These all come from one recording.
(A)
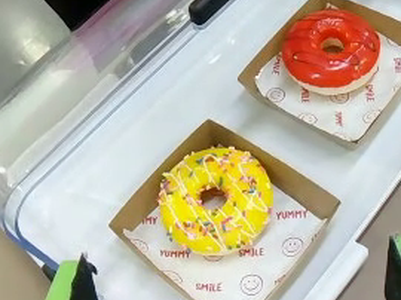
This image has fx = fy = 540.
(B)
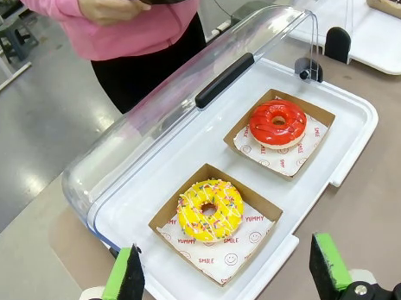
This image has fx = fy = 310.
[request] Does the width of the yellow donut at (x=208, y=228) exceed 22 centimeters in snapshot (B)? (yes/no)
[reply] No
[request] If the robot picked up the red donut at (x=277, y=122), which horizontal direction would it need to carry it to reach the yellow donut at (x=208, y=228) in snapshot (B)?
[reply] Left
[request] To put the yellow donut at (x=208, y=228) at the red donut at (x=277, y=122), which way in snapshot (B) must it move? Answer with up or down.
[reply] Up
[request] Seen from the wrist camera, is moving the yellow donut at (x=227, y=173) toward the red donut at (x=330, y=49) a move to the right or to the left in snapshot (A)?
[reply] Right
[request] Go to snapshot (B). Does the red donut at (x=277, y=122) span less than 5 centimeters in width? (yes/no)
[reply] No
